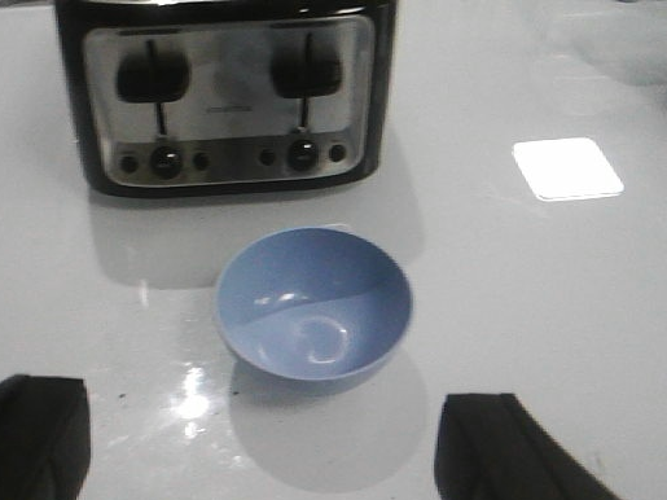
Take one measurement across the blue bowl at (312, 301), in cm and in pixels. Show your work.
Real span ≈ 13.1 cm
Opposite edges: (216, 306), (411, 306)
Span in the image = 411 − 216 = 195 px
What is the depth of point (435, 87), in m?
0.691
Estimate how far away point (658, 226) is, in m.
0.542
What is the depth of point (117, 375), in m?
0.450
